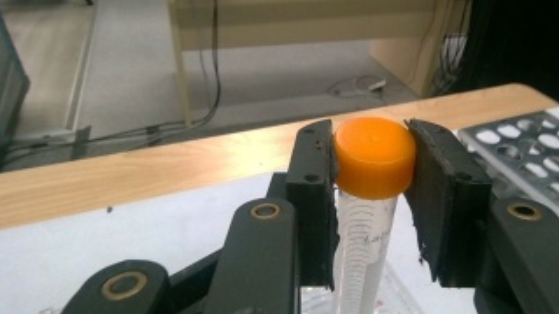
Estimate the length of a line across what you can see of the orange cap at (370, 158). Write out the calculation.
Actual size ≈ 1.9 cm
Opposite edges: (339, 158), (414, 158)
Size in the image = 414 − 339 = 75 px
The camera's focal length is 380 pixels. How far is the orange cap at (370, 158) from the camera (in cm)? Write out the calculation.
Depth = focal length × actual size / size in the image = 380 × 1.9 / 75 = 9.6 cm
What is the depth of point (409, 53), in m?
1.919
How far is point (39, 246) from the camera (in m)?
0.269
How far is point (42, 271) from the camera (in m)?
0.254
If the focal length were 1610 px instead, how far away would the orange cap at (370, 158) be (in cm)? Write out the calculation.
Depth = focal length × actual size / size in the image = 1610 × 1.9 / 75 = 40.8 cm
